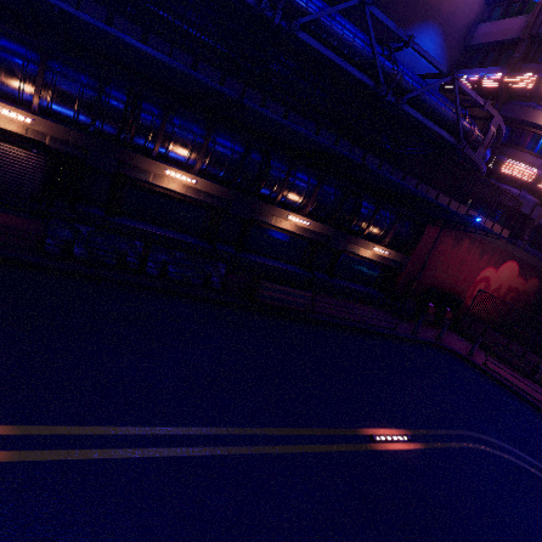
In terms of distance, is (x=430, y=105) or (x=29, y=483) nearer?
(x=29, y=483)

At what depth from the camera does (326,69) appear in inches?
598

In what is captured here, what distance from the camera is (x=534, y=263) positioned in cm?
2433

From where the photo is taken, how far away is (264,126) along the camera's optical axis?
13.8 meters

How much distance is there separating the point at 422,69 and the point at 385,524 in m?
29.0

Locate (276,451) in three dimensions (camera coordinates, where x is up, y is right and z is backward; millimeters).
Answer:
(-3196, 112, -6612)

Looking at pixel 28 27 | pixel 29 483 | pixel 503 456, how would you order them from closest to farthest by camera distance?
pixel 29 483 → pixel 503 456 → pixel 28 27

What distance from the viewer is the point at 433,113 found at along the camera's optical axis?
641 inches

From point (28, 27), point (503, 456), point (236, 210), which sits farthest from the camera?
point (236, 210)

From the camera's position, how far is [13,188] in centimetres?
1368

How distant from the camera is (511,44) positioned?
24723 mm

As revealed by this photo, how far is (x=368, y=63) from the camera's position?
1449 cm

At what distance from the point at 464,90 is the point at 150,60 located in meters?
12.8

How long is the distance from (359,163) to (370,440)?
8264 millimetres

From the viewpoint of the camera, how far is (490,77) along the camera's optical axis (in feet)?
79.8

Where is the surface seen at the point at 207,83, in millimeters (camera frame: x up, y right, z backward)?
(4463, -1472, -10005)

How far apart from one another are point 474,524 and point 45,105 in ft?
51.7

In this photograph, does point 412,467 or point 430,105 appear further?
point 430,105

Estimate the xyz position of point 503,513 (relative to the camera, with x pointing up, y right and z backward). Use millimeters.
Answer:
(-4877, 4681, -7013)

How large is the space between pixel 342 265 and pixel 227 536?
16.1 m

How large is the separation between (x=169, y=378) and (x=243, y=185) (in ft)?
33.7

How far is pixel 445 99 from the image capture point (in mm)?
17429

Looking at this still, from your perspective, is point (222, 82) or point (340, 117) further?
point (340, 117)
